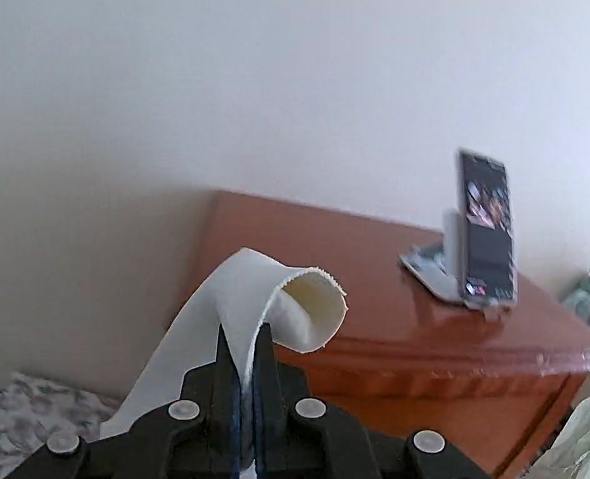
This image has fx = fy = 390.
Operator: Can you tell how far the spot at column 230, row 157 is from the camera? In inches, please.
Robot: Depth: 23.5 inches.
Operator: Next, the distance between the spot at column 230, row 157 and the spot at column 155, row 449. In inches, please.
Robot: About 22.3 inches, straight-line.
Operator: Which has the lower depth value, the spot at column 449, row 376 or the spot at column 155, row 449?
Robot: The spot at column 155, row 449, it seems.
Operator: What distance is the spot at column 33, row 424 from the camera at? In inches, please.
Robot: The spot at column 33, row 424 sits about 21.6 inches away.
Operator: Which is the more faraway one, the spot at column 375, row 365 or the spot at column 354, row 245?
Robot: The spot at column 354, row 245 is deeper.
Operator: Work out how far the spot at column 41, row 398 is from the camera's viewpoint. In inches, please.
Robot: About 24.2 inches.
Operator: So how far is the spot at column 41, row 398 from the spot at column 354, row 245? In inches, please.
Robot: 26.9 inches
